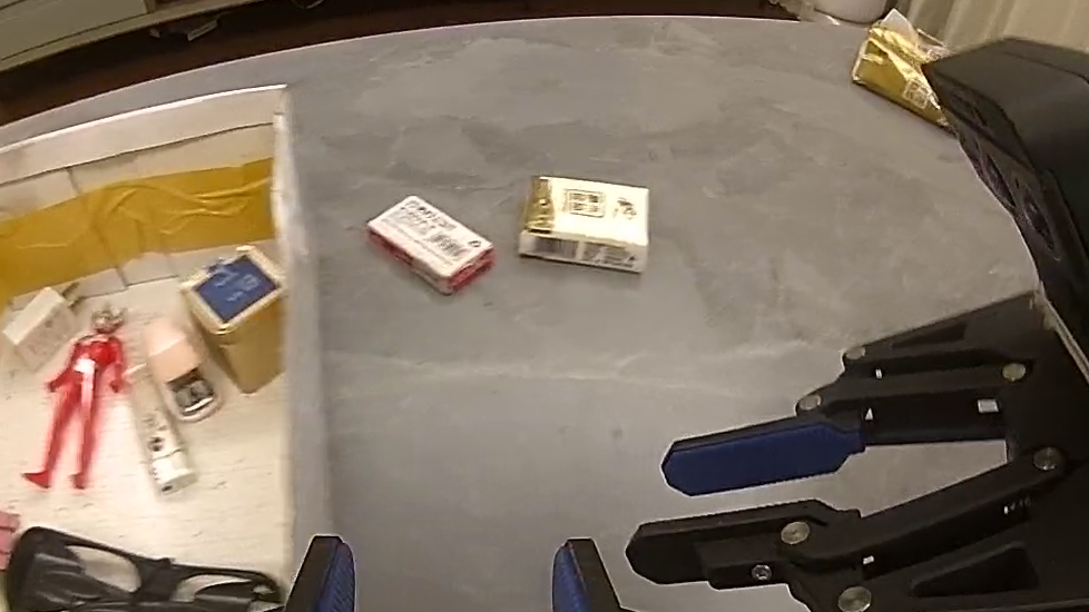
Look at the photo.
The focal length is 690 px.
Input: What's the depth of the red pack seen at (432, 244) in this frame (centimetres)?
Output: 39.9 cm.
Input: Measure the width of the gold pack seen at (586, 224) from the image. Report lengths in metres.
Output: 0.076 m.
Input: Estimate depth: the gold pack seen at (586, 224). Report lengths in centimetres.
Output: 39.2 cm.
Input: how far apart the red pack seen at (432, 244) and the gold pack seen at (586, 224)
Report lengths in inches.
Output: 3.6 in.
